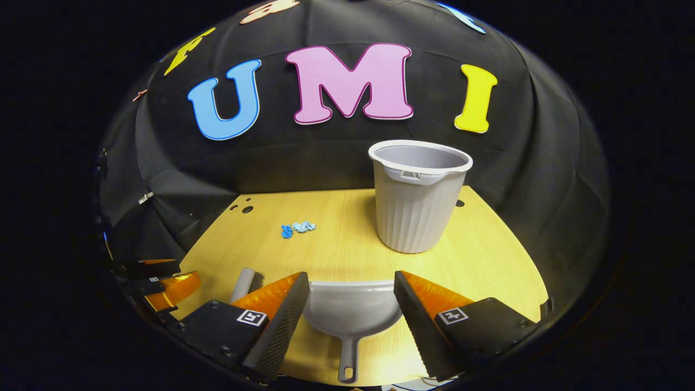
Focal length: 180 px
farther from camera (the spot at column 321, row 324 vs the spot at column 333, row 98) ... the spot at column 333, row 98
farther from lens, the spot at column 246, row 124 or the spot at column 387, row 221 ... the spot at column 246, row 124
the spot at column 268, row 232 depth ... 491 mm
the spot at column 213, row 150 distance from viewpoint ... 508 mm
